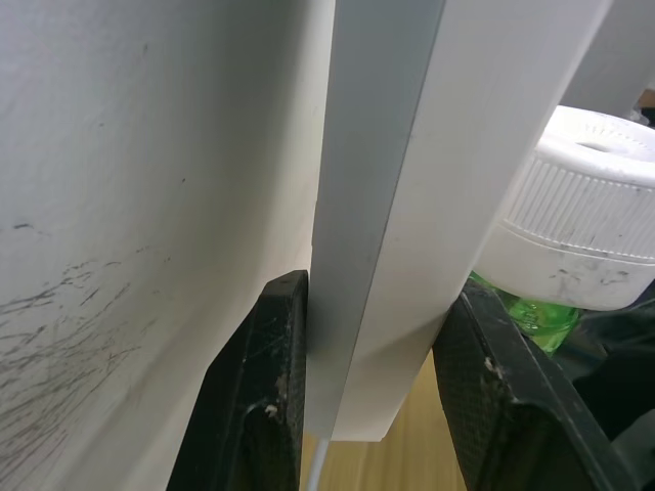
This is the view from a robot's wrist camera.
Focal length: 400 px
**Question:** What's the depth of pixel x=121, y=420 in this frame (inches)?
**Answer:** 3.9 inches

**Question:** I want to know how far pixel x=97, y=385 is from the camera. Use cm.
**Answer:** 8.7 centimeters

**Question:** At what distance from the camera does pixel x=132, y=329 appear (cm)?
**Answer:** 9.2 centimeters

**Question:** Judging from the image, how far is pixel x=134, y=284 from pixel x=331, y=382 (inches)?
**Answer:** 1.9 inches

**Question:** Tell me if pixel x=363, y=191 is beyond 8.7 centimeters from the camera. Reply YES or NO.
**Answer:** NO

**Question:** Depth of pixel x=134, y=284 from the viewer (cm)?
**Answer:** 8.6 centimeters

